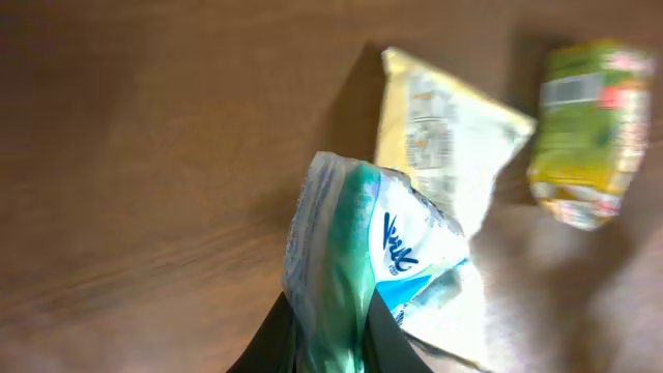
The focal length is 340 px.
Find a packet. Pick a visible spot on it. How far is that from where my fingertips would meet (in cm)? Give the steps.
Where the fingertips would meet: at (329, 306), depth ≈ 9.5 cm
Packet: at (595, 93), depth ≈ 26.0 cm
Forward = object depth − fingertip depth = 26.0 − 9.5 = 16.5 cm
Right of the fingertips ≈ 20.6 cm
Down from the fingertips ≈ -10.7 cm
Total distance = √(forward² + right² + down²) = √(16.5² + 20.6² + (-10.7)²) = 28.5 cm
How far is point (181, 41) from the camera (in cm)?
23.8
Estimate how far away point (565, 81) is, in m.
0.279
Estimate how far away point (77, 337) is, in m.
0.248
